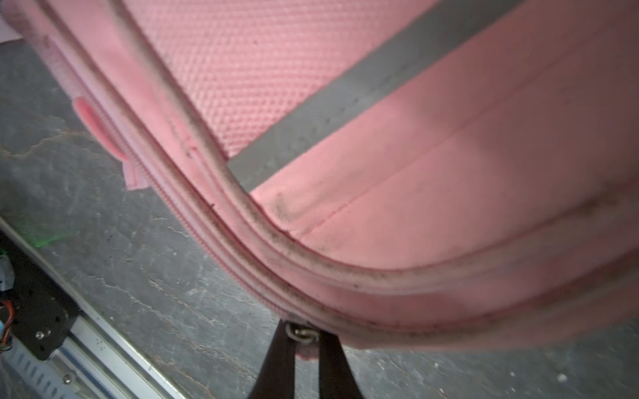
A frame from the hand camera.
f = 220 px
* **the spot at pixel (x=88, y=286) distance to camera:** 23.4 cm
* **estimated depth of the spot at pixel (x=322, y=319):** 9.7 cm
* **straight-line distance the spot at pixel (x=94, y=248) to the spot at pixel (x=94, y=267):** 1.9 cm
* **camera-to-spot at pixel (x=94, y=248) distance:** 22.9 cm
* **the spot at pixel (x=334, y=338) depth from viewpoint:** 7.6 cm
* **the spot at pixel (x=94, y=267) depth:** 23.1 cm
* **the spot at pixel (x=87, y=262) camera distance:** 23.2 cm
